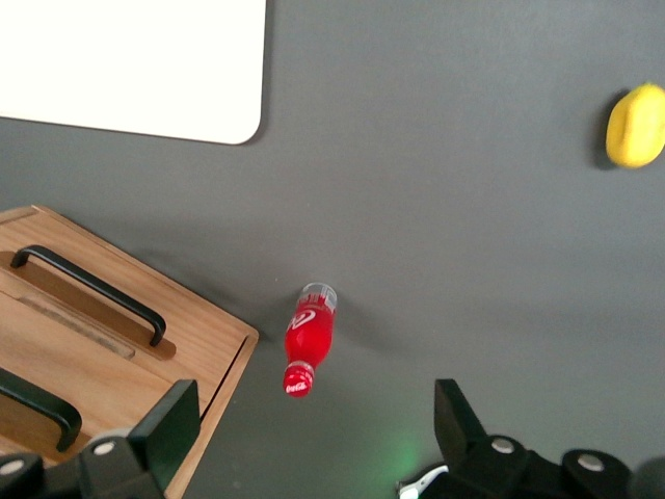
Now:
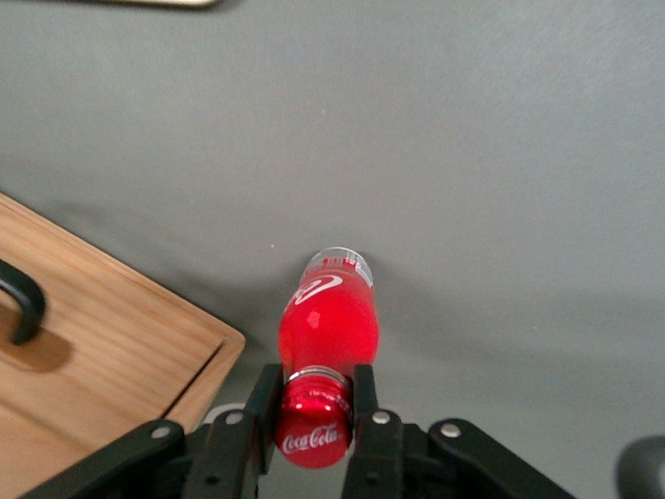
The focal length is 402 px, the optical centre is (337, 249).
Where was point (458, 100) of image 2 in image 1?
[390, 201]
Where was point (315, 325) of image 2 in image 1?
[300, 342]
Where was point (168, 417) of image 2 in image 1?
[224, 382]
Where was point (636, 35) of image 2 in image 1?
[493, 171]
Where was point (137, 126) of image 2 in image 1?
[195, 207]
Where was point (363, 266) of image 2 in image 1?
[330, 297]
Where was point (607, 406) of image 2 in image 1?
[479, 379]
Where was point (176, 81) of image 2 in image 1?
[219, 183]
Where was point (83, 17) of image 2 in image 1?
[164, 144]
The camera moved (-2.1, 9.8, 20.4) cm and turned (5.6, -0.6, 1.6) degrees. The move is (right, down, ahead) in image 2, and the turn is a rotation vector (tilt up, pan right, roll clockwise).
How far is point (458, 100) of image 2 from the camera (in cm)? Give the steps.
Same point in image 1: (390, 201)
Lens distortion: small
Without the rotation = (390, 201) rotated by (-5.6, 0.6, -1.6) degrees = (393, 239)
Shift in y = 239 − 100 = 139 px
Pixels from centre = 239 − 249 = -10 px
Depth = (focal length × move down − pixels from centre × move ahead) ÷ shift = (402 × 9.8 − (-10) × 20.4) ÷ 139 = (3939.6 − (-204)) ÷ 139 = 4143.6 ÷ 139 = 29.8 cm
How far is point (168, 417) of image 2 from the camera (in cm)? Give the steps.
Same point in image 1: (224, 382)
Lens distortion: small
Without the rotation = (224, 382) rotated by (-5.6, 0.6, -1.6) degrees = (229, 430)
Shift in x = 229 − 168 = 61 px
Pixels from centre = 229 − 337 = -108 px
Depth = (focal length × move right − pixels from centre × move ahead) ÷ shift = (402 × (-2.1) − (-108) × 20.4) ÷ 61 = (-844.2 − (-2203.2)) ÷ 61 = 1359 ÷ 61 = 22.3 cm
